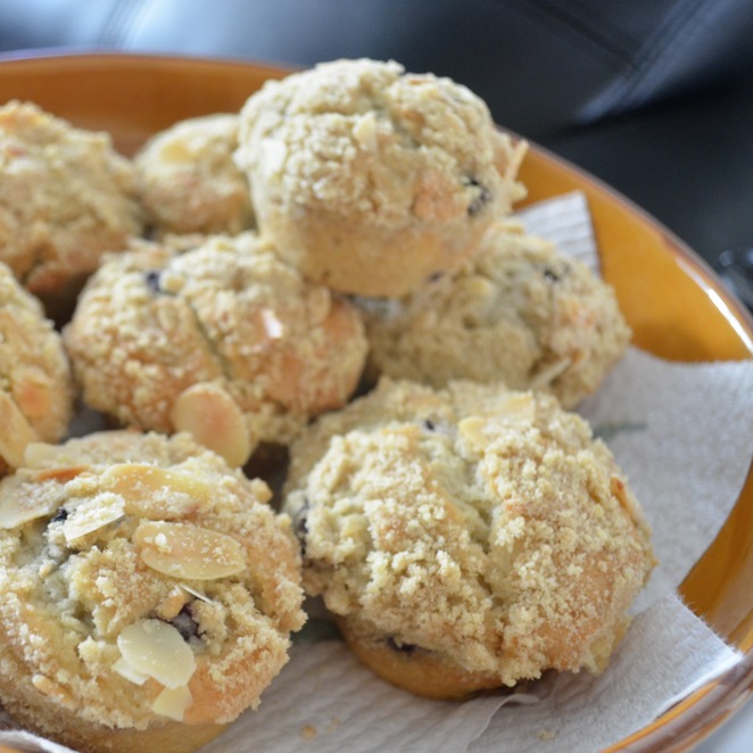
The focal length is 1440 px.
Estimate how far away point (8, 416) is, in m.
0.280
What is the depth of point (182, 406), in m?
0.296
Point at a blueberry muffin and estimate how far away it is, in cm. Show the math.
Location: (466, 537)
Opposite edges: (292, 469), (630, 598)
Size in pixels = √((630 − 292)² + (598 − 469)²) = 362 px
Real size ≈ 6.8 cm
Distance = focal length × real size / size in pixels = 1440 × 6.8 / 362 = 27.0 cm
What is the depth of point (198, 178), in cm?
34.3
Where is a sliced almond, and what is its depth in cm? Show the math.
Location: (189, 551)
Opposite edges: (133, 539), (247, 563)
Size in pixels = √((247 − 133)² + (563 − 539)²) = 116 px
Real size ≈ 2.1 cm
Distance = focal length × real size / size in pixels = 1440 × 2.1 / 116 = 26.1 cm
